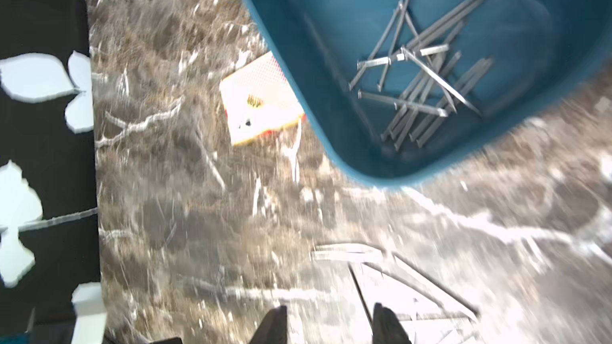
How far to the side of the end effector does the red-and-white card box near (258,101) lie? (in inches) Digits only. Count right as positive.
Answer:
-2.8
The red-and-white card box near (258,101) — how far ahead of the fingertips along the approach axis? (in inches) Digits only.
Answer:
8.3
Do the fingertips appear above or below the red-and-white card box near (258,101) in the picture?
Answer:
below
